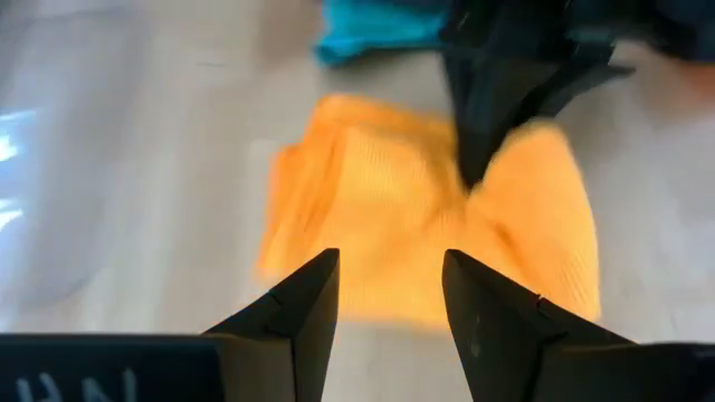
Relative to the camera, the point at <132, 56> sits at a depth of 268 millimetres.
From the viewpoint of this photo, the point at <670, 248> is 176 millimetres away.
The actual distance between the point at <181, 270> and the point at <28, 57> is close to 232 millimetres.
